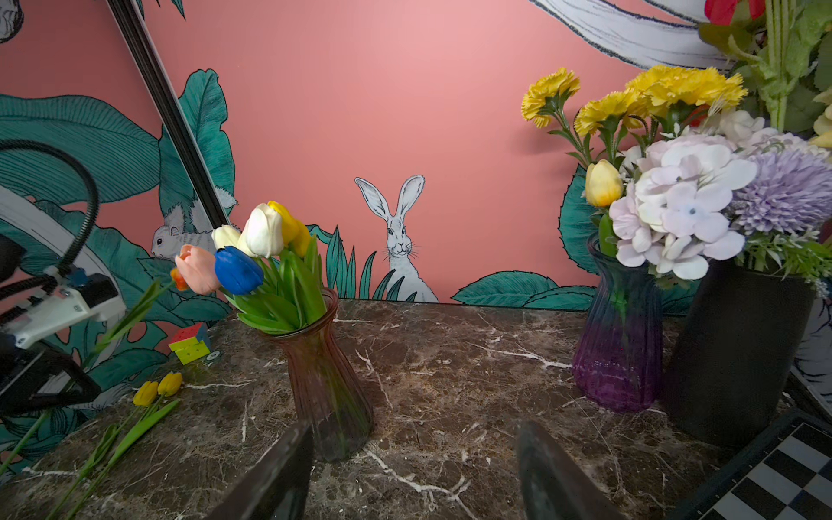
The white tulips seen at (x=263, y=231): left or right of the hand?
A) right
B) left
B
How much left-right adjustment before the fingers are lined up with the matte black vase seen at (x=739, y=350)?
A) 33.9 centimetres right
B) 33.9 centimetres left
A
Along the gripper's forward direction, how far do the fingertips have left to the matte black vase seen at (x=739, y=350)?
A) 33.0 centimetres
B) 9.2 centimetres
C) 4.9 centimetres
D) 17.4 centimetres
D
Tool tip moves 37 centimetres along its heading. Still short of the white tulips seen at (x=263, y=231) afterwards?
A) No
B) Yes
A
